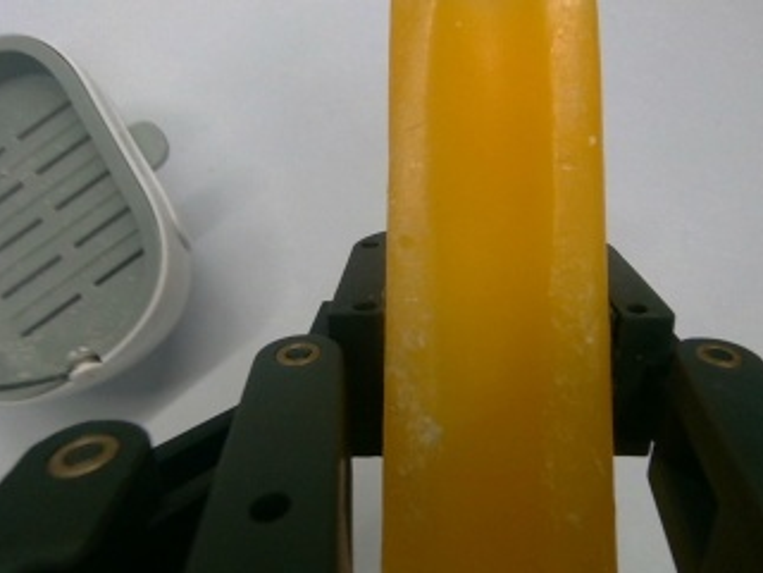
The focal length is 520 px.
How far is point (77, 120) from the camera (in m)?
0.19
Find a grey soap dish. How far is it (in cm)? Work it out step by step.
Position in the image: (41, 235)
Opposite edges: (65, 58), (65, 395)
Apparent size = 395 - 58 = 337 px
Actual size ~ 11.4 cm
Distance = focal length * actual size / apparent size = 520 * 11.4 / 337 = 17.6 cm
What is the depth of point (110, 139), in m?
0.17
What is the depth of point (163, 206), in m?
0.17
